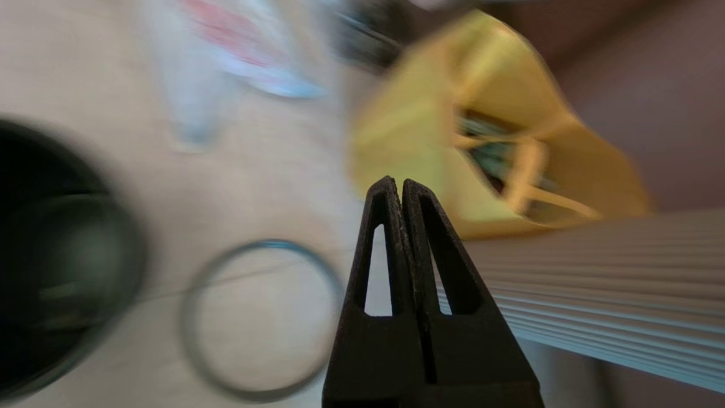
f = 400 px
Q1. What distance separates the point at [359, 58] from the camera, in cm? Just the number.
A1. 71.4

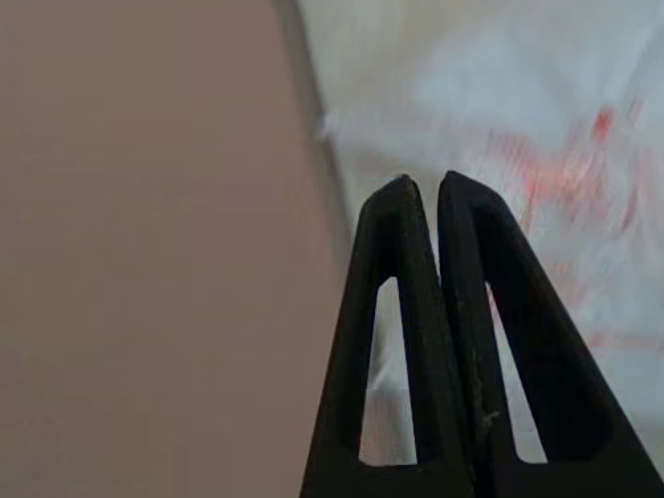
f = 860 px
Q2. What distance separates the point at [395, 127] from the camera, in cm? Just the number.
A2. 60.3

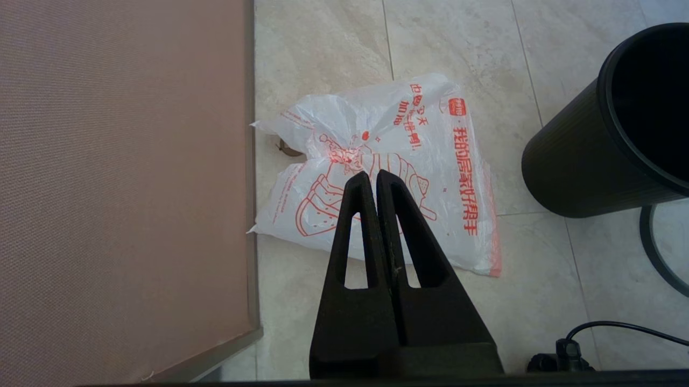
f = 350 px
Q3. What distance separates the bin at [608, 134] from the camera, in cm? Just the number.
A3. 44.0

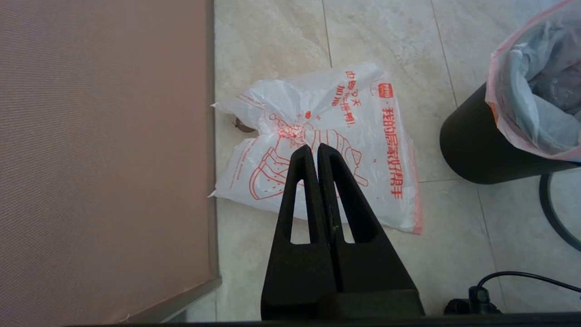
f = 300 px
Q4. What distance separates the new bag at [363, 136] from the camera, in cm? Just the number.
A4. 65.1

